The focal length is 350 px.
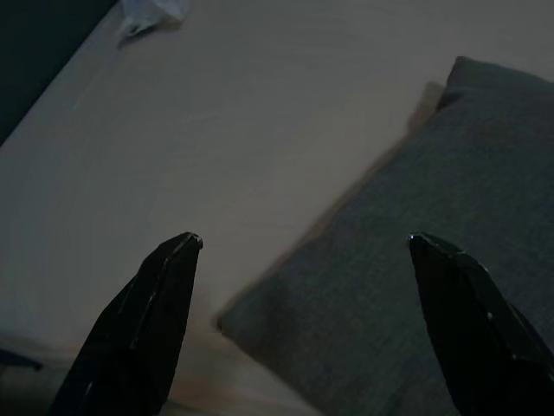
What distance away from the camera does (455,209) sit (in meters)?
0.258

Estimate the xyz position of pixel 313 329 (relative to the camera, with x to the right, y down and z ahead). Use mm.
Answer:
(24, 88, 252)

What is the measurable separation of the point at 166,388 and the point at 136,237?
36.5cm

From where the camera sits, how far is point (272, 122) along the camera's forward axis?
486 mm

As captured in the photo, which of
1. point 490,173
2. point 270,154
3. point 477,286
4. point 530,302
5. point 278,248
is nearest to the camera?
point 477,286

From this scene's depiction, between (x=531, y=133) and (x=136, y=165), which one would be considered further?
(x=136, y=165)

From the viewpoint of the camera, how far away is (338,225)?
0.289 m

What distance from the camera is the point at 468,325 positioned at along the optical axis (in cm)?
7.7

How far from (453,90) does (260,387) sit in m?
0.348

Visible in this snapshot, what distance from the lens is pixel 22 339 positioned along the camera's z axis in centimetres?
37.6

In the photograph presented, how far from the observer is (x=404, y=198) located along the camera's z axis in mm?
281

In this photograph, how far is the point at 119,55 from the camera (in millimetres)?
646

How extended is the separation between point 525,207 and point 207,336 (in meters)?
0.292

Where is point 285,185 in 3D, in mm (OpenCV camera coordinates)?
(7, -26, 426)

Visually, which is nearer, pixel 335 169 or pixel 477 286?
pixel 477 286

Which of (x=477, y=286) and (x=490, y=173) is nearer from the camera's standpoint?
(x=477, y=286)

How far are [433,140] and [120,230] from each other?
36.1 cm

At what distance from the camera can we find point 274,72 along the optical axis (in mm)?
547

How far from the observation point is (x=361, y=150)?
43.7 cm

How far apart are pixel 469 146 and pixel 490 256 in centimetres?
10.8

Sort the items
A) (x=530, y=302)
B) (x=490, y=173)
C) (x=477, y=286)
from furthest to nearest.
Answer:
(x=490, y=173) → (x=530, y=302) → (x=477, y=286)

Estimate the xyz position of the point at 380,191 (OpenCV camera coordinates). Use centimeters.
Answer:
(8.5, -1.2, 29.7)

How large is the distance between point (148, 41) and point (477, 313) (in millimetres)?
730
